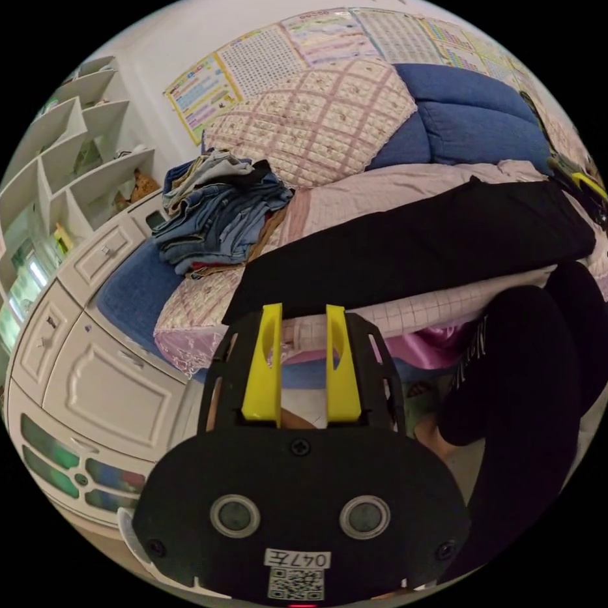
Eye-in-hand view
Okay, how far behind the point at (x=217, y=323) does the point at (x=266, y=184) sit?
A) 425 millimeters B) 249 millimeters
B
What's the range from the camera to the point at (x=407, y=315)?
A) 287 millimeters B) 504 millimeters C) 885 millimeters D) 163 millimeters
A
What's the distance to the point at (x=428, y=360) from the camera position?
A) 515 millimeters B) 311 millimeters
B
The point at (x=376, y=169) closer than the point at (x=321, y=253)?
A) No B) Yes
A
